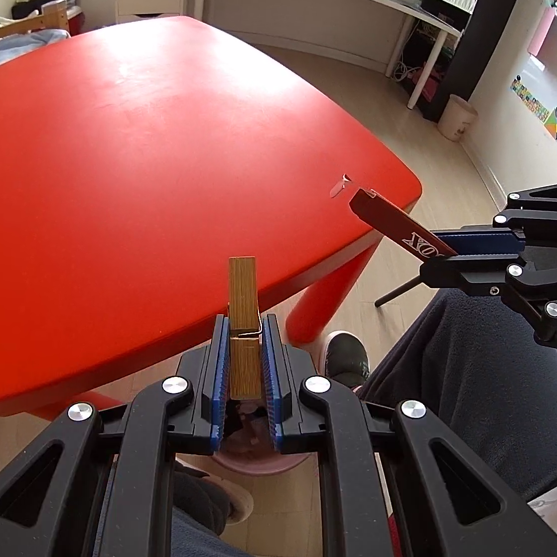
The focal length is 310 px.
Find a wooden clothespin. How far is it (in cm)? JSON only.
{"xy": [243, 311], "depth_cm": 12.3}
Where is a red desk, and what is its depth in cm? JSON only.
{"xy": [142, 151], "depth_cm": 29.0}
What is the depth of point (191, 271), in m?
0.22
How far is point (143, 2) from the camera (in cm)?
105.5
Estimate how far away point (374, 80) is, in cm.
167.4
